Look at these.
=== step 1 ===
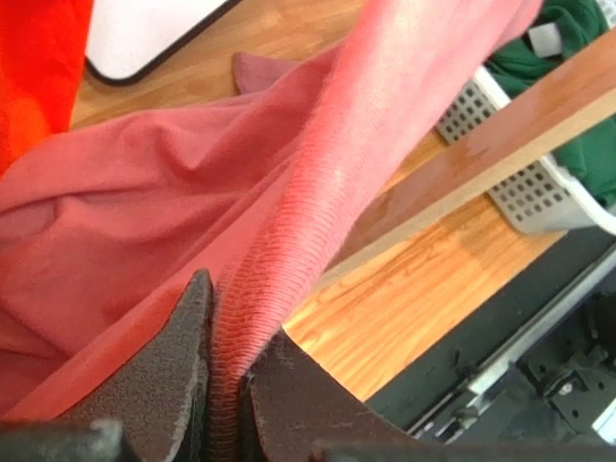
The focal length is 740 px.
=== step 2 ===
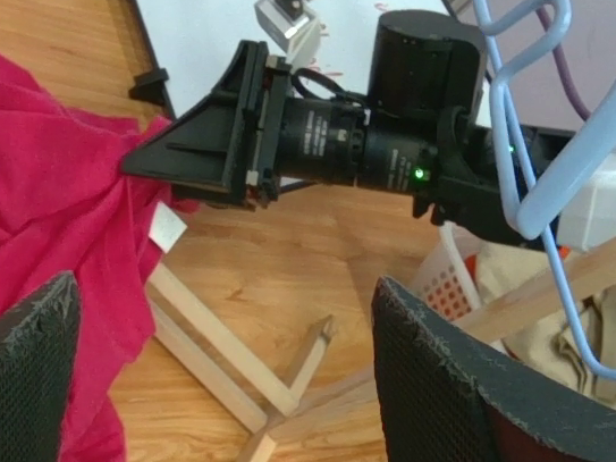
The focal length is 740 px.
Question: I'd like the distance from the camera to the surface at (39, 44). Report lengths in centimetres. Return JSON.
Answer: {"answer_cm": 62.4}

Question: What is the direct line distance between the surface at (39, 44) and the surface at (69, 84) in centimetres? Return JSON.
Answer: {"answer_cm": 4.6}

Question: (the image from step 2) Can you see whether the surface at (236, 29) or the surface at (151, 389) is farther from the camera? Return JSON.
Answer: {"answer": "surface at (236, 29)"}

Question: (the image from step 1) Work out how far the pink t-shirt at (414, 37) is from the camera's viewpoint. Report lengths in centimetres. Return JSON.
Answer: {"answer_cm": 11.5}

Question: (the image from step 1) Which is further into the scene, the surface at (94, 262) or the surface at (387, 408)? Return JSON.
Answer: {"answer": "surface at (387, 408)"}

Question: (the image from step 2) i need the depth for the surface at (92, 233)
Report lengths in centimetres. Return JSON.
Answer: {"answer_cm": 46.8}

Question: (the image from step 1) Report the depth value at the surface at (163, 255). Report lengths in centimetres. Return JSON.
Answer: {"answer_cm": 37.1}

